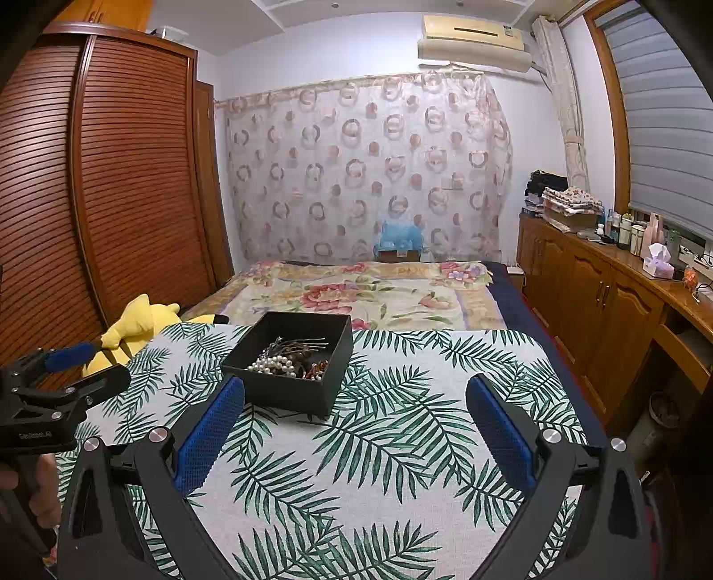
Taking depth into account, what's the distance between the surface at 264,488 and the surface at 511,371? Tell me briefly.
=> Around 31.3 cm, point to point.
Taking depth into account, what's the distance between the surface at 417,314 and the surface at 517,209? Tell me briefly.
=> Around 153.8 cm, point to point.
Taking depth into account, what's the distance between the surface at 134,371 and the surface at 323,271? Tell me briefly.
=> Around 121.0 cm, point to point.
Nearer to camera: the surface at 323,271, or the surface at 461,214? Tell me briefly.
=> Should be the surface at 323,271.
